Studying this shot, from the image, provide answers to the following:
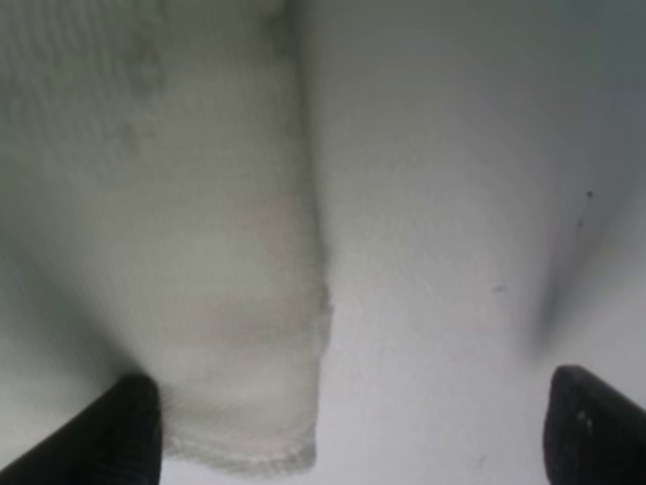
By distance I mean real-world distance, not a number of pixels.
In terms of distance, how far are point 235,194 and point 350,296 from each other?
0.093 ft

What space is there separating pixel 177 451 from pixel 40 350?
0.035 m

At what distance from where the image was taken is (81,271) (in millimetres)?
103

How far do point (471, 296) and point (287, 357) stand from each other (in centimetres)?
3.6

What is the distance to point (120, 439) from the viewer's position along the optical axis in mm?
93

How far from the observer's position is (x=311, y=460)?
0.131 meters

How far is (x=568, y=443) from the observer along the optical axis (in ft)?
0.329

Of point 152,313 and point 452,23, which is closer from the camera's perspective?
point 452,23

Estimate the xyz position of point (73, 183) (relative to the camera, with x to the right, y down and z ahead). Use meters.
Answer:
(-0.038, -0.008, 0.094)

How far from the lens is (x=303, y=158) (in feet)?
0.306

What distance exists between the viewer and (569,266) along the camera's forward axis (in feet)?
0.358

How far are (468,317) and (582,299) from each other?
21 mm

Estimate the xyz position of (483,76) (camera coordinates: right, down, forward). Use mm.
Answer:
(23, -23, 89)

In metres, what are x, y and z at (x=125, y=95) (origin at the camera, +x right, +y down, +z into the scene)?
(-0.027, -0.020, 0.087)

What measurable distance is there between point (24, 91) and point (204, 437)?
0.246 feet

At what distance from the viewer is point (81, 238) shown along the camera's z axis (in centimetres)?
9.9

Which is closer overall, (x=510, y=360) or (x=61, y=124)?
(x=61, y=124)

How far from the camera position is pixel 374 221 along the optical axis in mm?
101

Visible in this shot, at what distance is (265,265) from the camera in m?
0.104

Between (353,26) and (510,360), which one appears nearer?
(353,26)

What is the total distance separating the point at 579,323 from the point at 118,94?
9.0cm
